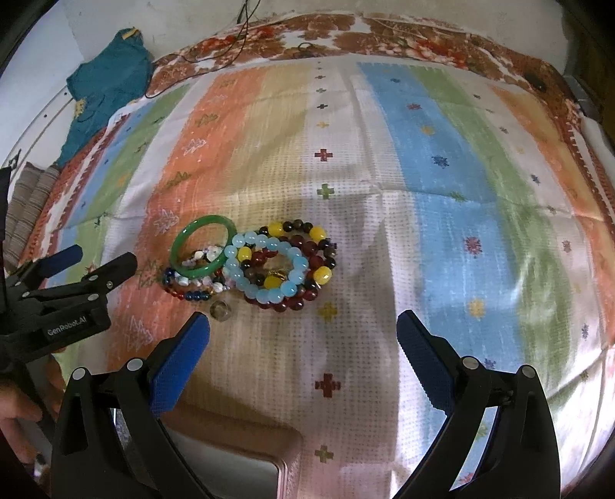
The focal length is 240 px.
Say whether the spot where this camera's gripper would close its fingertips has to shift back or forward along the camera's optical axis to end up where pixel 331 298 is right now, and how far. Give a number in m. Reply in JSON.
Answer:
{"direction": "forward", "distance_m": 0.056}

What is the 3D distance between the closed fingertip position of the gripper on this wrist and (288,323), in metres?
0.060

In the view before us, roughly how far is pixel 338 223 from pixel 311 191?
4.6cm

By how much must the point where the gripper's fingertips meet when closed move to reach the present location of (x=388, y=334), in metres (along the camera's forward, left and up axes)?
(0.035, -0.061, -0.027)

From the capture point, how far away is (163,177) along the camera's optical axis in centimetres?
27.8

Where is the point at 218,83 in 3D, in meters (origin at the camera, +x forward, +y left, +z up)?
(0.390, 0.191, 0.364)

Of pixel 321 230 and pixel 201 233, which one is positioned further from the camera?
pixel 201 233

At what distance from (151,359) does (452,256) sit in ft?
0.739

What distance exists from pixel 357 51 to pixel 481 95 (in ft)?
1.033

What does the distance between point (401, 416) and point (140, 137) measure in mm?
581

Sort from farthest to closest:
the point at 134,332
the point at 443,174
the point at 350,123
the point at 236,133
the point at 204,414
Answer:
the point at 236,133 > the point at 350,123 > the point at 443,174 > the point at 134,332 > the point at 204,414

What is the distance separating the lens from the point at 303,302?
0.609 ft

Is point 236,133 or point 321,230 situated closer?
point 321,230

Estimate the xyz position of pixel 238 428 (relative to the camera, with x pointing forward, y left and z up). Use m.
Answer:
(0.144, 0.055, -0.141)

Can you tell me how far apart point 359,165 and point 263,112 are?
18.5 cm

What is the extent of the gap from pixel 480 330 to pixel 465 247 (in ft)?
0.257

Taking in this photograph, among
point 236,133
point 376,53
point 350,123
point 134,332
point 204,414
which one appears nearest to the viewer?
point 204,414

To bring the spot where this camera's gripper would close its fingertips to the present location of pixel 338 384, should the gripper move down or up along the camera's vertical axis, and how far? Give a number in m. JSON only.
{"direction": "down", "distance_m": 0.063}

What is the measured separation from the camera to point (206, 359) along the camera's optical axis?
17.5cm

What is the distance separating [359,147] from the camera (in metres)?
0.250

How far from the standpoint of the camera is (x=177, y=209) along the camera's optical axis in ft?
0.819

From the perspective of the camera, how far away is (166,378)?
0.214ft

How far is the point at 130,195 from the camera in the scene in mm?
273

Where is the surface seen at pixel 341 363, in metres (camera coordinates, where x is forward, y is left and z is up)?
(0.162, -0.026, -0.084)

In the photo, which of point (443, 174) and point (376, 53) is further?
point (376, 53)

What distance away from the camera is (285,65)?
1.305ft

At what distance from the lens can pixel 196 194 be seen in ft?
0.833
